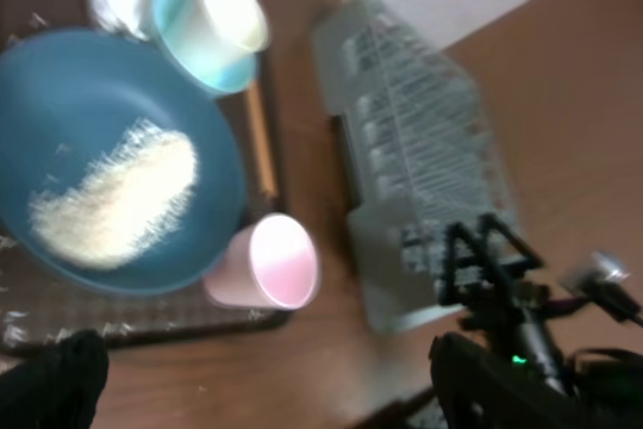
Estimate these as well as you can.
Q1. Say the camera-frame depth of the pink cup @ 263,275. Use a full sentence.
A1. From where the picture was taken, the pink cup @ 263,275 is about 0.309 m away.

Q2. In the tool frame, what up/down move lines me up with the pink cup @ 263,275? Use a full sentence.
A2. For the arm to point straight at the pink cup @ 263,275, its up/down shift in the end effector's frame is 0.107 m down.

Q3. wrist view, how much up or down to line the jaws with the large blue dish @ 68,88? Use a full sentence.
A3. Aligning the fingers with the large blue dish @ 68,88, as seen in the wrist camera, takes a vertical move of 0.028 m up.

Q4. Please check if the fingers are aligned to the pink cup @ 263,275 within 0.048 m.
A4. Nope

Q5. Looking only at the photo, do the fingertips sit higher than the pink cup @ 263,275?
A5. Nope.

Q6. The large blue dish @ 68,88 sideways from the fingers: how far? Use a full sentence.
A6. Taken left-right from the claw, the large blue dish @ 68,88 is located 0.158 m to the left.

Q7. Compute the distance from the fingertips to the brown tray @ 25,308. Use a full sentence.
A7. Measured at the fingertips, my distance to the brown tray @ 25,308 is 0.224 m.

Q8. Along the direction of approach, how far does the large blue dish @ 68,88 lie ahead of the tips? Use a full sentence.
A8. The approach depth from the fingertips to the large blue dish @ 68,88 is about 0.245 m.

